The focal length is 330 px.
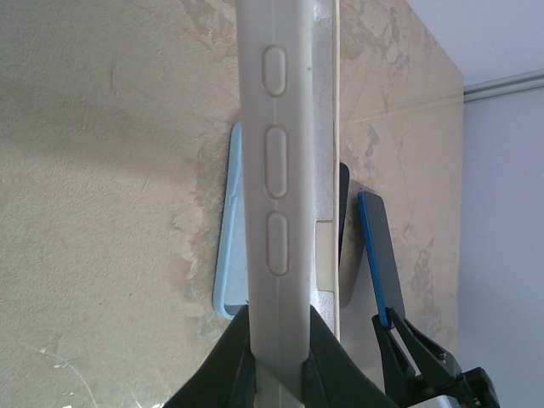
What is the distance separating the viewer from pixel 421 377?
312 millimetres

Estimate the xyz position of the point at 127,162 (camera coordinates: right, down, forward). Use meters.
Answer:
(-0.087, -0.025, 0.196)

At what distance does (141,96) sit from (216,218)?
0.094m

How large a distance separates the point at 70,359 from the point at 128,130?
0.427ft

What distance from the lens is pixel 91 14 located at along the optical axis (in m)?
0.183

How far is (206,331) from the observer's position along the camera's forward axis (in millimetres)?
235

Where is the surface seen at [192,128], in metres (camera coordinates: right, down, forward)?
(-0.056, -0.053, 0.229)

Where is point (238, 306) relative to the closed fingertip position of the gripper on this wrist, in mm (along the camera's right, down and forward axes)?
(-28, 43, 156)

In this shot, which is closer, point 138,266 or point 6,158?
point 6,158

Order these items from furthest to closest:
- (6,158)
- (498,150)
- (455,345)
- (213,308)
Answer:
1. (498,150)
2. (455,345)
3. (213,308)
4. (6,158)

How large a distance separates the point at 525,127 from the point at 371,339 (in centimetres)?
57.3

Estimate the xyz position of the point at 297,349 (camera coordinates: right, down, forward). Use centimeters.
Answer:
(0.5, 2.6, 6.1)

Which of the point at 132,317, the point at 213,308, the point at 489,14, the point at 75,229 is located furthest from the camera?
the point at 489,14

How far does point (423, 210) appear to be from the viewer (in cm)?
52.8

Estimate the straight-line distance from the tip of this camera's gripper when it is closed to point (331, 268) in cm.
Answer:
3.8

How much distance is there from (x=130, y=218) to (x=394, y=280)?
299mm

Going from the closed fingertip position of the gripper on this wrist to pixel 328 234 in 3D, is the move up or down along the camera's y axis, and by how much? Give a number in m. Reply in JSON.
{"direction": "up", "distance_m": 0.023}

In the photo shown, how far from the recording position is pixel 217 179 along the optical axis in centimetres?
24.3

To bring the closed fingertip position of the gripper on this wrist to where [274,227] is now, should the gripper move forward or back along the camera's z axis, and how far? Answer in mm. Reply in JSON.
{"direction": "back", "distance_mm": 40}

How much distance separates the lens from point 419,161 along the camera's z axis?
518 millimetres

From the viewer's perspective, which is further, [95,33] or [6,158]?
[95,33]

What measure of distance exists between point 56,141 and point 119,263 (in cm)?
7.4

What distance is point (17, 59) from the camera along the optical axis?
15.9cm

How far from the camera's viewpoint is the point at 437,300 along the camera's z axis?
570 millimetres

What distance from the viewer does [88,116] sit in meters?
0.181

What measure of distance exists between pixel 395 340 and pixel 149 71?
323 millimetres
